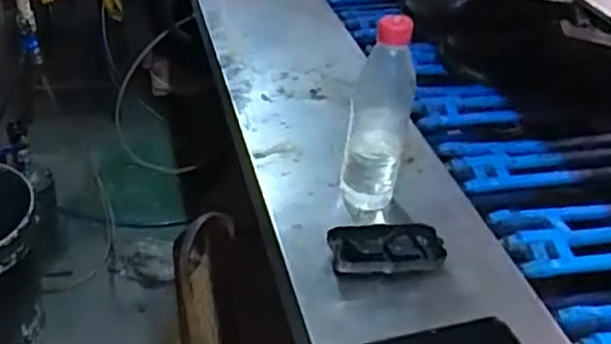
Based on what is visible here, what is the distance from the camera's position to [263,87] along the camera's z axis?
100.4 centimetres

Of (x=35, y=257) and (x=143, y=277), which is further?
(x=143, y=277)

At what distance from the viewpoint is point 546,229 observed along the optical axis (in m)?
0.863

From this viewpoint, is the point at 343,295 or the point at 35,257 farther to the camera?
the point at 35,257

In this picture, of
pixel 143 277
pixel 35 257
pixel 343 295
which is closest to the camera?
pixel 343 295

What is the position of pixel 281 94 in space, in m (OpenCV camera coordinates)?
(-0.039, -0.116, 0.998)

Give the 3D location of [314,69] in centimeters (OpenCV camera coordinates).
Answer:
(1.0, -16.2, 106.7)

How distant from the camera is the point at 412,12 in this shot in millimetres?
1310

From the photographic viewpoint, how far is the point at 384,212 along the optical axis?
2.572 feet

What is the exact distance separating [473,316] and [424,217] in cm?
12.3

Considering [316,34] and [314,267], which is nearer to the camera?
[314,267]

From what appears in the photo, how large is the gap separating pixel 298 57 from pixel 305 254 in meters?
0.445

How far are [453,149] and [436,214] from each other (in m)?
0.228

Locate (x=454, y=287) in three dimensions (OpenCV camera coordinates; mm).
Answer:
(142, 113, 724)

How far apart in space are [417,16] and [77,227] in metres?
1.006

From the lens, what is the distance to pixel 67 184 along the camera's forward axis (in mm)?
1811

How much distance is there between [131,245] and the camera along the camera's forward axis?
1.627 m

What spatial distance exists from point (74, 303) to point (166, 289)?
23.7 centimetres

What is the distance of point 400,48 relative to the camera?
69.3 cm

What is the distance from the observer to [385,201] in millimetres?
787

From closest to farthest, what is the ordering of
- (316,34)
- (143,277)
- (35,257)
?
(316,34), (35,257), (143,277)

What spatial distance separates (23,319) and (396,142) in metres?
0.955

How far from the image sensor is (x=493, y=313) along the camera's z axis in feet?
2.301
